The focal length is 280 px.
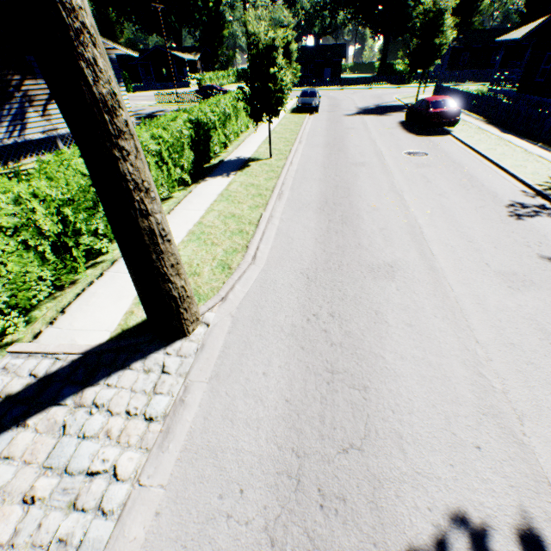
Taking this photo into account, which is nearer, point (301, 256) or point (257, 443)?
point (257, 443)

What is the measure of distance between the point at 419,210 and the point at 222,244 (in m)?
6.18

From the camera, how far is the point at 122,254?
392cm

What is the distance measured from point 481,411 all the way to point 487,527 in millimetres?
1336

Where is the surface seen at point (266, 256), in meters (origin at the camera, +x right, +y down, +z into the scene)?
(-0.23, -0.49, 6.97)

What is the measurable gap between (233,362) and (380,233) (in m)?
5.40

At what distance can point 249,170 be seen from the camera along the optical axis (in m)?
12.0

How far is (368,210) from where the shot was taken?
876cm

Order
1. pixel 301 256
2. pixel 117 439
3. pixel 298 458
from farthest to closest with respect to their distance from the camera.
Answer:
1. pixel 301 256
2. pixel 117 439
3. pixel 298 458

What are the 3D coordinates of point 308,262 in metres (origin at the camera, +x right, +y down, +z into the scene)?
(0.80, -0.32, 6.68)

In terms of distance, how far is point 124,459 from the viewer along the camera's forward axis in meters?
3.43

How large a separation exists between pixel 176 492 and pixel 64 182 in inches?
249

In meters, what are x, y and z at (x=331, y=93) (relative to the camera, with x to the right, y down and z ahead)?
(7.47, -24.50, 37.06)

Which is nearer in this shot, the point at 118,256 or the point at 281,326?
the point at 281,326

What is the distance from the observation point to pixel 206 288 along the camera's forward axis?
19.3 ft

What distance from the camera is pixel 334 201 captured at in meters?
9.38

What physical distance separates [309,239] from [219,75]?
5992 centimetres

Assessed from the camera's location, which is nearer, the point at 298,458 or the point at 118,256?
the point at 298,458

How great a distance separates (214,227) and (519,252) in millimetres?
7826

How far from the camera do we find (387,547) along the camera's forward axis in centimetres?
275

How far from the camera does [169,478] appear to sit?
10.7 ft

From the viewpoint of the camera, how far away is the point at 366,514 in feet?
9.69

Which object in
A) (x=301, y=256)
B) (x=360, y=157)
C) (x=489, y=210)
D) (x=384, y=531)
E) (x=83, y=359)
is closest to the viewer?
(x=384, y=531)
